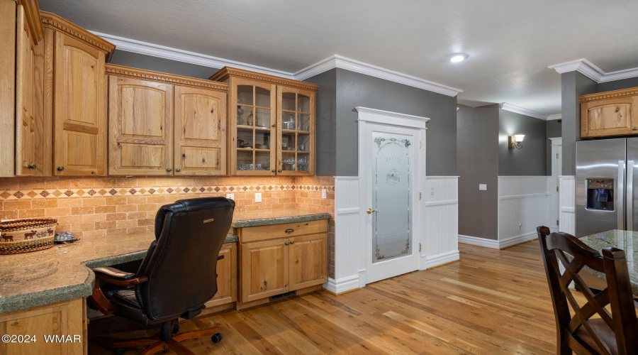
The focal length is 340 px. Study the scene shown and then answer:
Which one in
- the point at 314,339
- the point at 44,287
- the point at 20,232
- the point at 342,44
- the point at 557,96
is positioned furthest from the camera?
the point at 557,96

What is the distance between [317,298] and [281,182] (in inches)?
56.3

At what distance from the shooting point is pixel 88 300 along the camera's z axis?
2172 millimetres

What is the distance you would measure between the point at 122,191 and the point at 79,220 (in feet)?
1.31

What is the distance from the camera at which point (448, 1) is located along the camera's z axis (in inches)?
96.9

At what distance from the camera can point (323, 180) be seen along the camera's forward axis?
379cm

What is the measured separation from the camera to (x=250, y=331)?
2777mm

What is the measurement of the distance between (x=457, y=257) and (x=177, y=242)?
14.1 feet

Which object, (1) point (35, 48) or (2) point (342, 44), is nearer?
(1) point (35, 48)

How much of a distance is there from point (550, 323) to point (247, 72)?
3.60 m

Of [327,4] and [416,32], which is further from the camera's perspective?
[416,32]

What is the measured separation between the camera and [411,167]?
4.39 m

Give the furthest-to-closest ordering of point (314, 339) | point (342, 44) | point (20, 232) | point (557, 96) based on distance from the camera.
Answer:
point (557, 96) > point (342, 44) > point (314, 339) > point (20, 232)

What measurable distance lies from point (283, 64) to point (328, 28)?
3.49 ft

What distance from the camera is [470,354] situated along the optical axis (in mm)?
2398

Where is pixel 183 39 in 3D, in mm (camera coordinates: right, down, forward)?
(-1252, -1279, 3117)

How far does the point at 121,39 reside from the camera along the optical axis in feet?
10.1

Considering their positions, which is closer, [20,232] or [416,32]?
[20,232]

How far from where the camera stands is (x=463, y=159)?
20.9 ft

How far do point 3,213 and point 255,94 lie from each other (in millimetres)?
2266

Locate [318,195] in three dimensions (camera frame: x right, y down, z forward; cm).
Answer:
(0, 21, 388)

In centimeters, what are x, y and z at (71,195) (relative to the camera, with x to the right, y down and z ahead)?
(-206, 15, 280)

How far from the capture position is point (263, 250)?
10.6 ft
